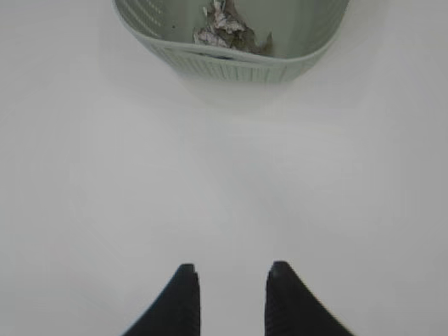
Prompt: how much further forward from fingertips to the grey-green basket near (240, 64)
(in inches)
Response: About 7.0 in.

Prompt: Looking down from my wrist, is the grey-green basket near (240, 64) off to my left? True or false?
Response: False.

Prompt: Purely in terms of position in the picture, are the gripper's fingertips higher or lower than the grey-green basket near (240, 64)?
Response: Lower.

